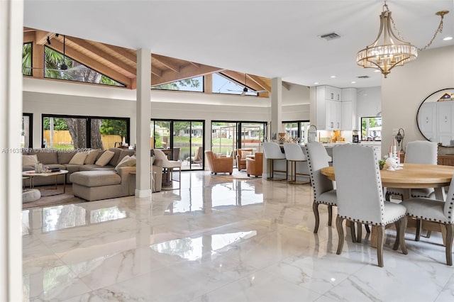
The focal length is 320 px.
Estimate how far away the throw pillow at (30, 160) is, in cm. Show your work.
Endpoints: (22, 160), (37, 160)
Actual size ~ 38.5 cm
Size in pixels = 37 - 22 = 15 px
Distance = focal length * actual size / size in pixels = 320 * 38.5 / 15 = 821.3 cm
